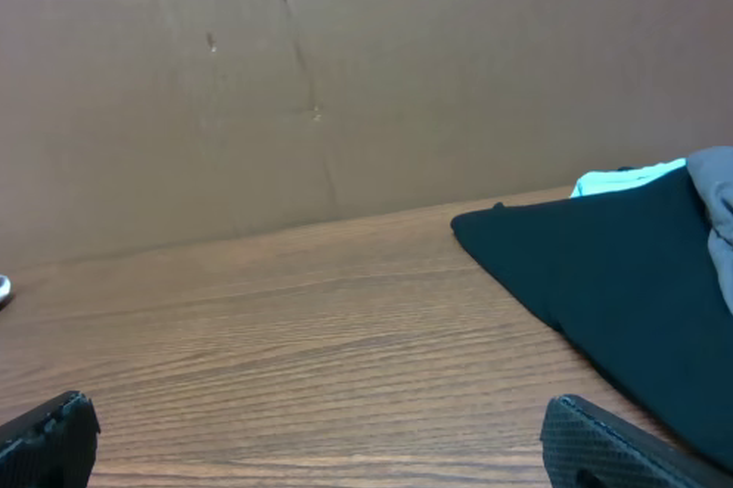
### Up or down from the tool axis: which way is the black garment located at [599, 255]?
Move down.

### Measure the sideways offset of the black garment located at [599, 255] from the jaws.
Maybe 24.1 centimeters to the right.

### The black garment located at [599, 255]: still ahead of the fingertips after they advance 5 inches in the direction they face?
yes

